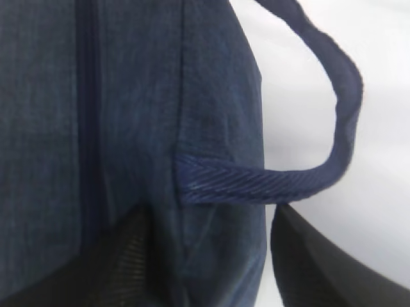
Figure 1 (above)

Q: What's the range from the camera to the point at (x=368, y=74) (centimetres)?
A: 29.5
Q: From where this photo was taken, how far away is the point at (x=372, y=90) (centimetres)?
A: 28.7
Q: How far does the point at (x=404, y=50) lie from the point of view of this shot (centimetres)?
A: 29.9
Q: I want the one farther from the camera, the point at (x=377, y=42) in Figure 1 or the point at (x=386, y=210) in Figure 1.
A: point at (x=377, y=42) in Figure 1
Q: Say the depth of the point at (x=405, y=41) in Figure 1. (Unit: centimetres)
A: 30.3
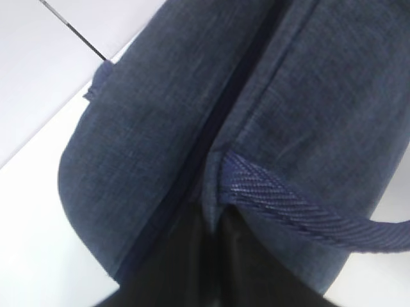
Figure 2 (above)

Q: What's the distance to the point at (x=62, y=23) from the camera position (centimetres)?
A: 36.3
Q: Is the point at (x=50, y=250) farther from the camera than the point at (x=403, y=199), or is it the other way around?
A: point at (x=50, y=250)
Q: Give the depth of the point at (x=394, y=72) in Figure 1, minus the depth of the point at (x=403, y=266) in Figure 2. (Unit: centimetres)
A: 6.8
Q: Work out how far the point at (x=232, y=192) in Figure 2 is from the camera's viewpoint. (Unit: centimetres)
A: 10.7
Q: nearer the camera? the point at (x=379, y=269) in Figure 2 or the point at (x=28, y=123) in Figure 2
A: point at (x=379, y=269) in Figure 2
